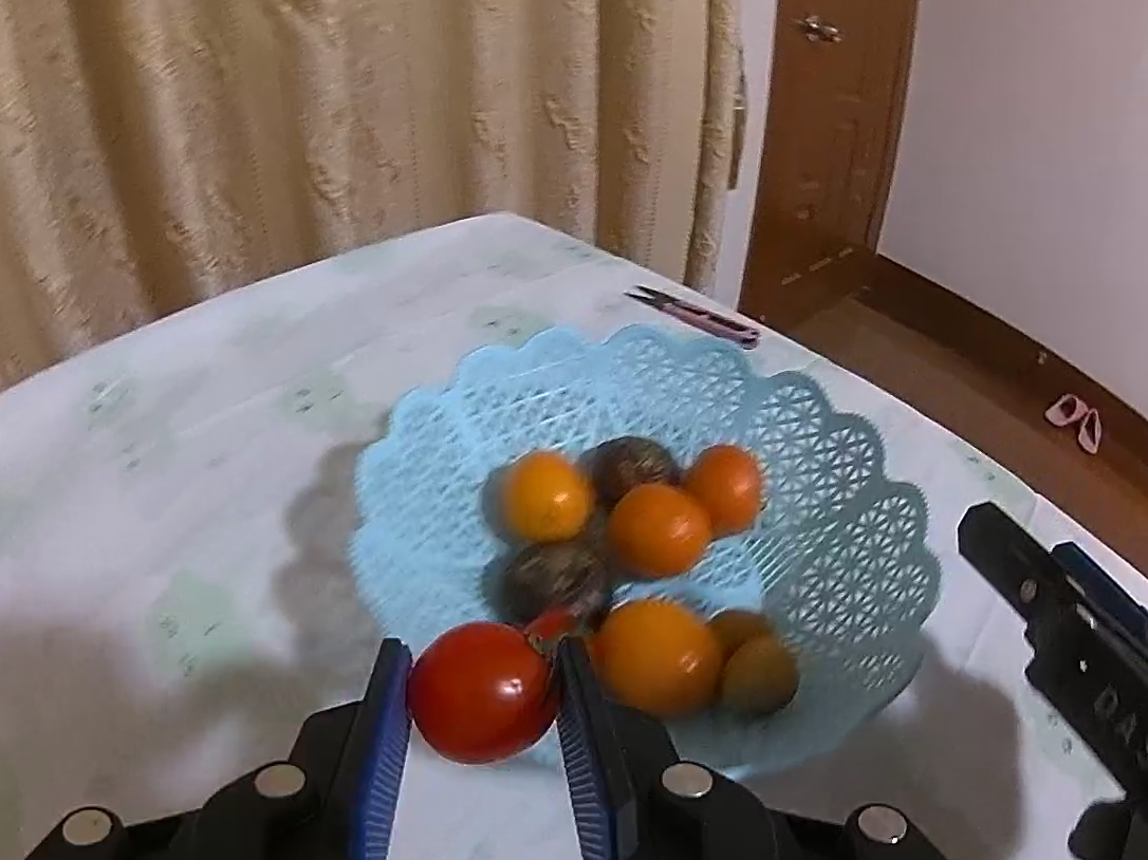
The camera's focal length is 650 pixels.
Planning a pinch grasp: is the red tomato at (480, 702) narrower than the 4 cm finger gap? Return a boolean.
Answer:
True
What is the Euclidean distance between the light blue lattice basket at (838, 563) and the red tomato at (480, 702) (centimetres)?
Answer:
19.1 cm
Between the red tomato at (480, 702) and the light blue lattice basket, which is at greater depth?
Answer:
The light blue lattice basket
